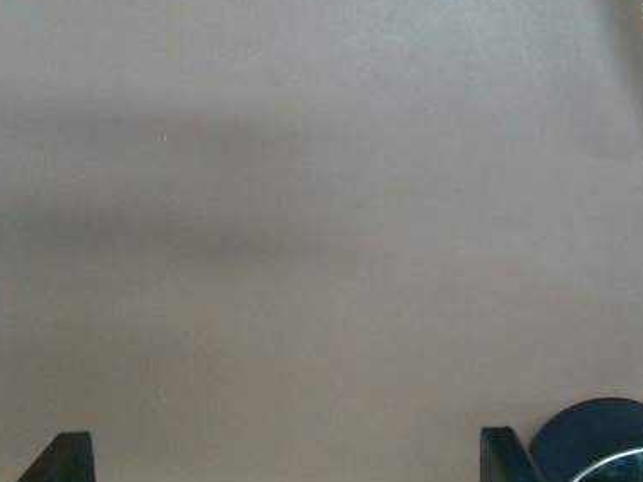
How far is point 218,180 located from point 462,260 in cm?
21.9

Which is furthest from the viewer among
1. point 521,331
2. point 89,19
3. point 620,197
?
point 521,331

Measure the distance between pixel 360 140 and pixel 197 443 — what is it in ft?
1.042

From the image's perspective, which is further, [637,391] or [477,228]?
[637,391]

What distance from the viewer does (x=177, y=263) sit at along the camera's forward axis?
570 millimetres

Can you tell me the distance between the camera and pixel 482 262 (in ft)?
1.864

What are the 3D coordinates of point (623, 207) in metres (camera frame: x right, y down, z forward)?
(0.258, -0.028, 0.554)

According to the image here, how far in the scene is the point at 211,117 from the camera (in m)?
0.534

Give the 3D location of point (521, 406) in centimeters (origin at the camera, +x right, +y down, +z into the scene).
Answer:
(18.4, 15.1, 60.8)

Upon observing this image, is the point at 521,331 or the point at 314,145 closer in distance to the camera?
the point at 314,145

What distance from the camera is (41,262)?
22.45 inches

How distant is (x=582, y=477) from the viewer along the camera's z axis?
526 mm

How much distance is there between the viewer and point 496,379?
0.600 metres

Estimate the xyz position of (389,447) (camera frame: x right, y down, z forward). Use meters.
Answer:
(0.063, 0.190, 0.620)

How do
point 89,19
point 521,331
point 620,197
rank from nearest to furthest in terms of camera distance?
point 89,19 → point 620,197 → point 521,331

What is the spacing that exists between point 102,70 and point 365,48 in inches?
8.38

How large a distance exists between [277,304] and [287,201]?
93mm

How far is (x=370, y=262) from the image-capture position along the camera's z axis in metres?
0.569

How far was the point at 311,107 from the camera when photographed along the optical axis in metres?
0.531

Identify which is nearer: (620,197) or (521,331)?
(620,197)

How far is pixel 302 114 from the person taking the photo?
53.3 centimetres

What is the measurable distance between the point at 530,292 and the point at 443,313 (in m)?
0.078

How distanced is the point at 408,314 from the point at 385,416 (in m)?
0.101
